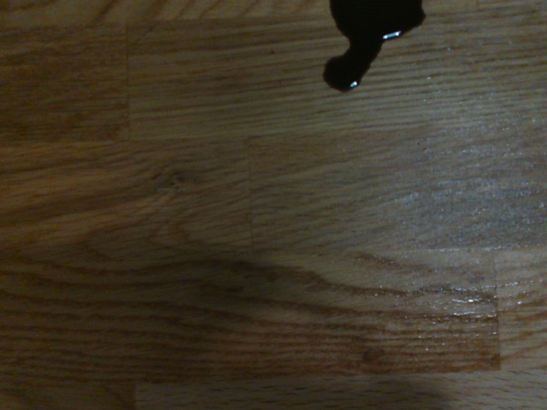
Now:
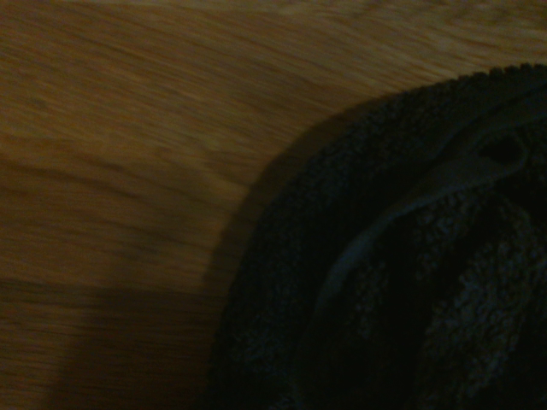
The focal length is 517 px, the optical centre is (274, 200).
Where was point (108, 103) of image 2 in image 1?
out of view
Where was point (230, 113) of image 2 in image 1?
out of view
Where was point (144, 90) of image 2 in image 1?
out of view
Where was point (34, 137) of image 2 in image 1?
out of view
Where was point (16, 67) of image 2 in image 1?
out of view
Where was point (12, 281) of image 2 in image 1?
out of view
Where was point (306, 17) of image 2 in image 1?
out of view
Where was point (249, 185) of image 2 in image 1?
out of view
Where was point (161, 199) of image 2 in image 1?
out of view
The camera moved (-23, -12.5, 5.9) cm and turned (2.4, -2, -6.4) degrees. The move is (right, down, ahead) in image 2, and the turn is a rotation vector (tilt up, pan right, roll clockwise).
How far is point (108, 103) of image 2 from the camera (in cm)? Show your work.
In image 1: out of view, so can't triangulate
Estimated depth ~ 19.0 cm
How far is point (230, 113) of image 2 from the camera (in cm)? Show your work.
In image 1: out of view, so can't triangulate
Estimated depth ~ 18.8 cm
